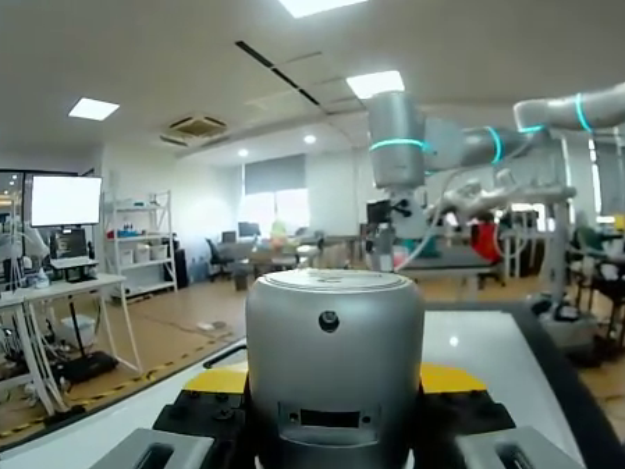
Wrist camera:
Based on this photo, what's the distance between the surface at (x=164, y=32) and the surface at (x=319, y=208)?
My estimate is 3.97m.
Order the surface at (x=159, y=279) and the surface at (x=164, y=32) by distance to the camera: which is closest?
Should be the surface at (x=164, y=32).
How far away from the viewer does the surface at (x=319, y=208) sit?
Approximately 5.30m.
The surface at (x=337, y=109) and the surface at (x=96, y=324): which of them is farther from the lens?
The surface at (x=337, y=109) is the farther one.
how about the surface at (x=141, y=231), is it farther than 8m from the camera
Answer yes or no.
No
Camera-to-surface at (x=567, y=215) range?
That's 1.59m.
